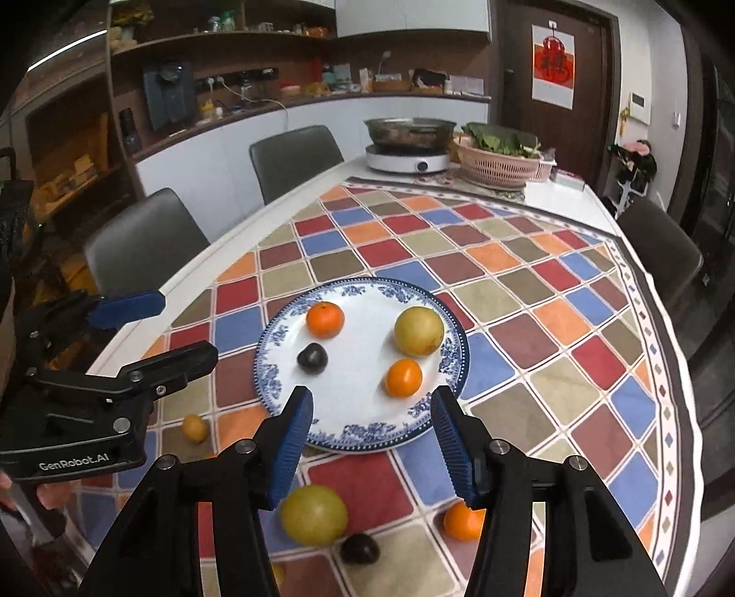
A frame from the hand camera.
### If someone at the camera is told to take the rightmost of the two, which do they pick, the dark plum or the small yellow fruit at 194,427?
the dark plum

### If the camera were pointing due south, would the large orange at 325,319 be east or west of the small yellow fruit at 194,427?
west

